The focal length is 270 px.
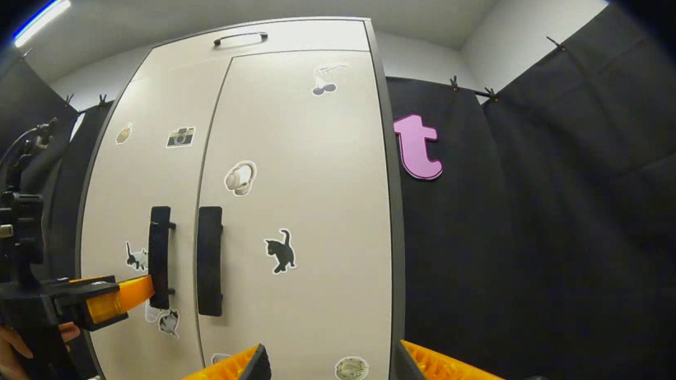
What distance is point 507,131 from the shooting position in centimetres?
85.4

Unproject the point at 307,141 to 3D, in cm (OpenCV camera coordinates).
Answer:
(-4.1, -7.7, 35.3)

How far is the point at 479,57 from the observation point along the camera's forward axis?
4.758ft

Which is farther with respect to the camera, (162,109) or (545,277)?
(545,277)

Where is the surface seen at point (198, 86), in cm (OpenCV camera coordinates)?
(-23.9, -21.6, 38.6)

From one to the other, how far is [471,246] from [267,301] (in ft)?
2.248

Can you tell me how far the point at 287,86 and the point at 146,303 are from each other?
1.386 feet

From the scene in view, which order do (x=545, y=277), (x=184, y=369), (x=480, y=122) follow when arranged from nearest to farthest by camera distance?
(x=184, y=369), (x=545, y=277), (x=480, y=122)

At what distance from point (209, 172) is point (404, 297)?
31.8 cm

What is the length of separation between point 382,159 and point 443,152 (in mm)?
612

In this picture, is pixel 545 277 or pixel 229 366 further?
pixel 545 277

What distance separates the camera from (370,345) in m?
0.268

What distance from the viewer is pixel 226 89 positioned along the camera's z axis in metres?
0.383

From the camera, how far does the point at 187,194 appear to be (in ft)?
1.034

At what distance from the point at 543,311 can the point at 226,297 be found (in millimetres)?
850

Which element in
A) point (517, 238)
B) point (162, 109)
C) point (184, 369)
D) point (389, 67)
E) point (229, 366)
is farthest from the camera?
point (389, 67)

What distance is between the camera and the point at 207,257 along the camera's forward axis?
26.1 cm

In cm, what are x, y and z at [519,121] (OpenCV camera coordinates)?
(68.5, -32.1, 79.3)

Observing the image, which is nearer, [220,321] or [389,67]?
[220,321]

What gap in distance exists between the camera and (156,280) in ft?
0.770

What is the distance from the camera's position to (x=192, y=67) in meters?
0.409

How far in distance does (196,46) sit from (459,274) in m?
0.983

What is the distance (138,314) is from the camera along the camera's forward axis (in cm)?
24.6
